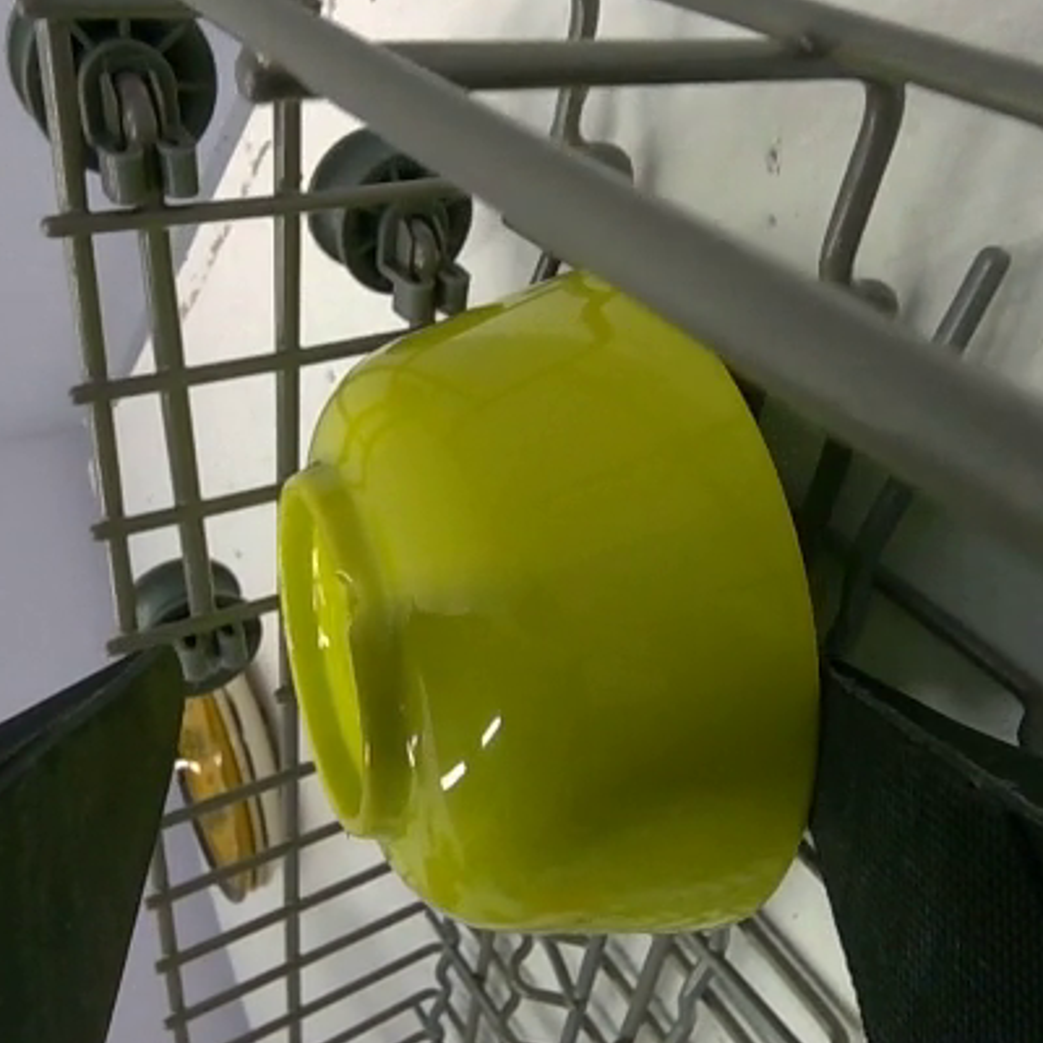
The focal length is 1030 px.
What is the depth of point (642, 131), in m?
0.166
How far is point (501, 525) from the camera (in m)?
0.115
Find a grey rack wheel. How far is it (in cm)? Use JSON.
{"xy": [355, 162], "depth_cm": 18.6}
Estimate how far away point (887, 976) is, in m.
0.107
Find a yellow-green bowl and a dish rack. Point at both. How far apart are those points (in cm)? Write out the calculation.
Yellow-green bowl: pixel (543, 580), depth ~ 11.3 cm
Dish rack: pixel (520, 1023), depth ~ 31.2 cm
Difference across the image ~ 15.0 cm
Depth difference = 31.2 - 11.3 = 19.9 cm
Total distance = sqrt(difference across the image**2 + depth difference**2) = sqrt(15.0**2 + 19.9**2) = 24.9 cm
